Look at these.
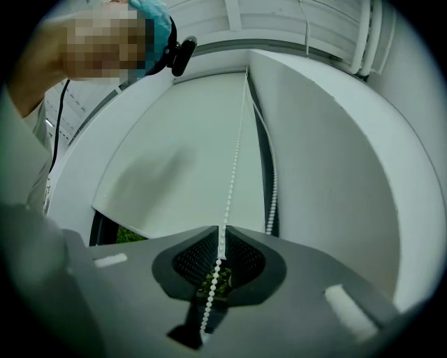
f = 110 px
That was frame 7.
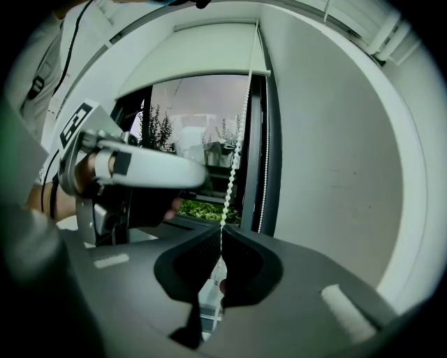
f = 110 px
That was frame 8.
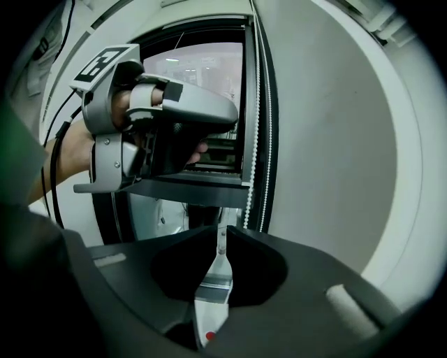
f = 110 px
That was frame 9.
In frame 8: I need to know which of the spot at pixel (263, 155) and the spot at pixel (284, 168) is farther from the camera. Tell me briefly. I think the spot at pixel (263, 155).
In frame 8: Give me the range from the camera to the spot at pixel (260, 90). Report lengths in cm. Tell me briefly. Maybe 31.5 cm.
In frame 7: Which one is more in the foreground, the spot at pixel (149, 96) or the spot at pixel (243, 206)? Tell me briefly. The spot at pixel (243, 206).
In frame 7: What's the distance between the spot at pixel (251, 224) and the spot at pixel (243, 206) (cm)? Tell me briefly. 4.3 cm
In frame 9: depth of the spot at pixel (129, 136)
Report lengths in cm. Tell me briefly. Close to 9.9 cm.
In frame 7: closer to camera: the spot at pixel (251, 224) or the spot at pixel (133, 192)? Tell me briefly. It's the spot at pixel (251, 224).
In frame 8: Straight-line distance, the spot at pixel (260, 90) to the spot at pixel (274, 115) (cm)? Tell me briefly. Roughly 15.7 cm.
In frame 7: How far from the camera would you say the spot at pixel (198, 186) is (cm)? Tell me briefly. The depth is 26.2 cm.
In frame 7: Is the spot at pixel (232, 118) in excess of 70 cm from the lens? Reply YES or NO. NO
